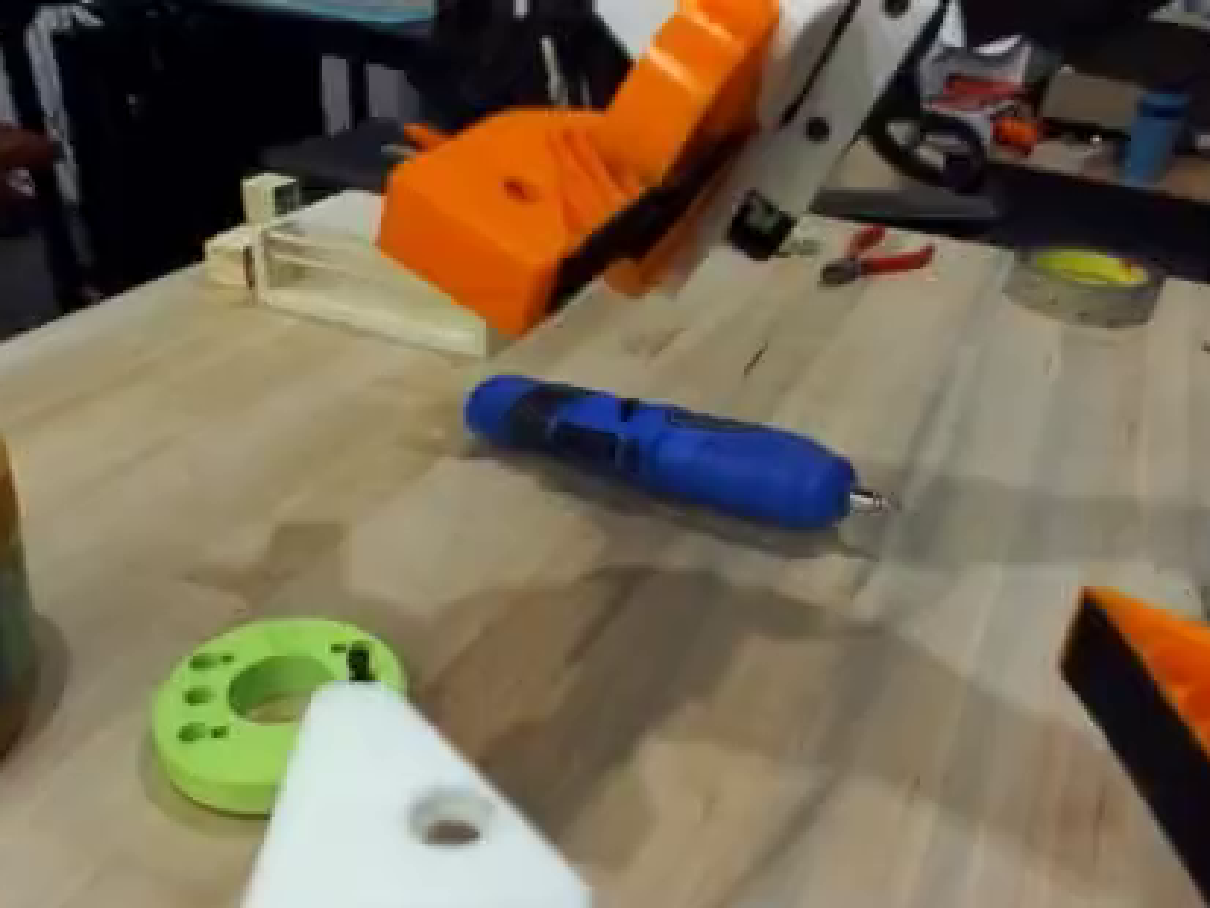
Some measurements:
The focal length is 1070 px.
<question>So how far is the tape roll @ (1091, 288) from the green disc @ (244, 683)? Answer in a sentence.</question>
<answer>Going straight from the tape roll @ (1091, 288) to the green disc @ (244, 683) covers 65.3 centimeters.</answer>
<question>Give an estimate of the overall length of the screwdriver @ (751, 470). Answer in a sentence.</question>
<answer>The object referred to as the screwdriver @ (751, 470) is roughly 22.2 centimeters long.</answer>
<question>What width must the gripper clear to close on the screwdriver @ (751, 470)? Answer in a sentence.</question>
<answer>The width of the screwdriver @ (751, 470) is 4.0 centimeters.</answer>
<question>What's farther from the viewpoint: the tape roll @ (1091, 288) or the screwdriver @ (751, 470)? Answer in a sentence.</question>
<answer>Of the tape roll @ (1091, 288) and the screwdriver @ (751, 470), the one with the larger depth is the tape roll.</answer>
